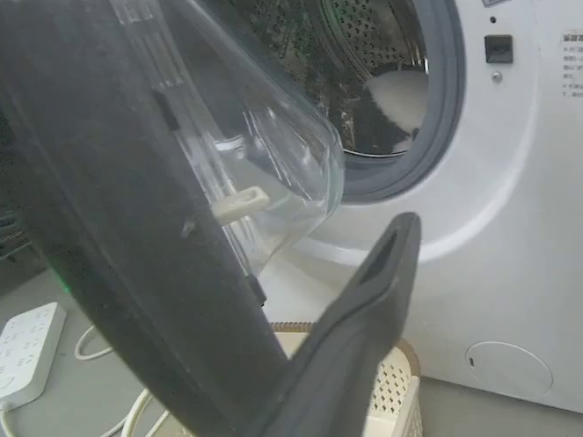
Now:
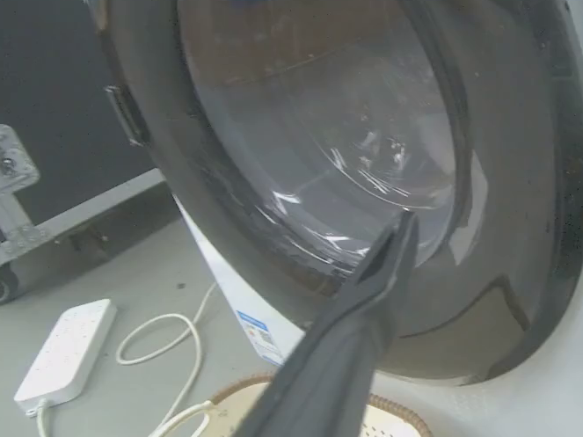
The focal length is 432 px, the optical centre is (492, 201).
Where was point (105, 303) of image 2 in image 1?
[53, 307]
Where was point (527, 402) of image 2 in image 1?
[492, 300]
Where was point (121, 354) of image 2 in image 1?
[80, 351]
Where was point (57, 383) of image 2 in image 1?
[16, 386]
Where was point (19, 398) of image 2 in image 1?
out of view
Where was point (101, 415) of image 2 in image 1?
[70, 407]
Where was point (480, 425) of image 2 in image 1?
[453, 336]
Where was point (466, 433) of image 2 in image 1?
[441, 350]
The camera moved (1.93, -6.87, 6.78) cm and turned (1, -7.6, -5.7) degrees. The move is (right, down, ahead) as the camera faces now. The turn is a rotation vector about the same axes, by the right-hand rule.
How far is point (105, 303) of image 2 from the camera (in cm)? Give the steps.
Same point in image 1: (53, 307)
Lens distortion: too large to triangulate
Depth ≈ 85.9 cm
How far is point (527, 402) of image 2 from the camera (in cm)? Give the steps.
Same point in image 1: (492, 300)
Lens distortion: small
Corrected for the turn = (492, 300) rotated by (-1, 7.6, 5.7) degrees = (539, 311)
Parallax in y = 311 − 402 = -91 px
Pixels from centre = 311 − 201 = 110 px
Depth = (focal length × move down − pixels from centre × move ahead) / parallax = (432 × (-6.87) − 110 × 6.78) / (-91) = (-2967.84 − 745.8) / (-91) = -3713.64 / (-91) = 40.8 cm
